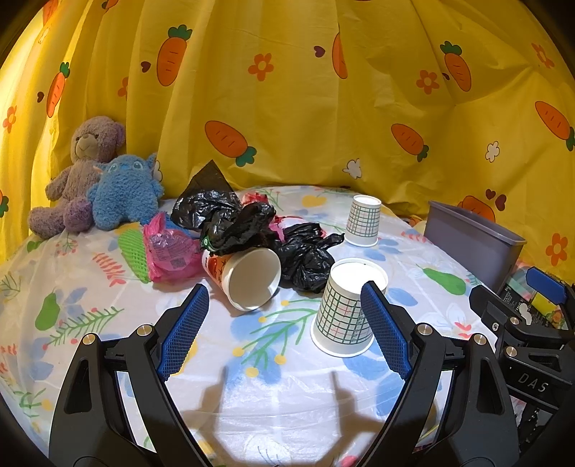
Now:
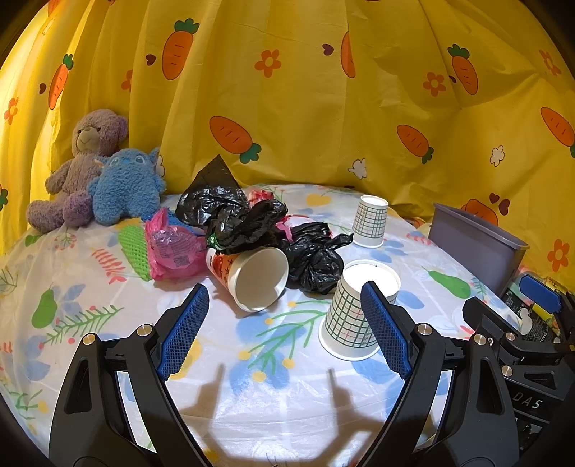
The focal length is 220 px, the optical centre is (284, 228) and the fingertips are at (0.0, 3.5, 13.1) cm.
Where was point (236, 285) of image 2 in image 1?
[229, 285]
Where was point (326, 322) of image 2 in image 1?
[316, 320]
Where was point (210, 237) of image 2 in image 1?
[204, 239]
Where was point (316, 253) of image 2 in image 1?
[307, 253]
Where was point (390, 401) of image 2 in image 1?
[382, 397]
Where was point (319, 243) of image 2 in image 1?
[310, 243]
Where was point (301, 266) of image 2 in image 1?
[293, 266]
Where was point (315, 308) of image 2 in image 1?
[307, 307]
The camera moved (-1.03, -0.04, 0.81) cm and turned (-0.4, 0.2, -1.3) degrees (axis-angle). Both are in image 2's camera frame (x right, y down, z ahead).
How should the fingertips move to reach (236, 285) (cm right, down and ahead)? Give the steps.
Same point in image 1: (229, 285)
Lens distortion: small
With the camera's turn undone = (229, 285) rotated by (0.4, -0.2, 1.3) degrees = (227, 282)
Parallax in x = 227 − 236 = -9 px, too small to triangulate
Estimated depth ≈ 19.2 cm
Right of the camera ≈ -4.4 cm
Down from the camera ≈ 5.2 cm
From the fingertips = (right, down, depth) − fingertips = (-4.4, 5.2, 19.2) − (0.0, 3.5, 13.1) = (-4.4, 1.7, 6.1) cm
Between the fingers? no
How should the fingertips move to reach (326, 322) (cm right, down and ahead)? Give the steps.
Same point in image 1: (316, 320)
Lens distortion: too large to triangulate
Estimated depth ≈ 18.9 cm
Right of the camera ≈ 3.9 cm
Down from the camera ≈ 8.7 cm
From the fingertips = (right, down, depth) − fingertips = (3.9, 8.7, 18.9) − (0.0, 3.5, 13.1) = (3.9, 5.2, 5.8) cm
Between the fingers? no
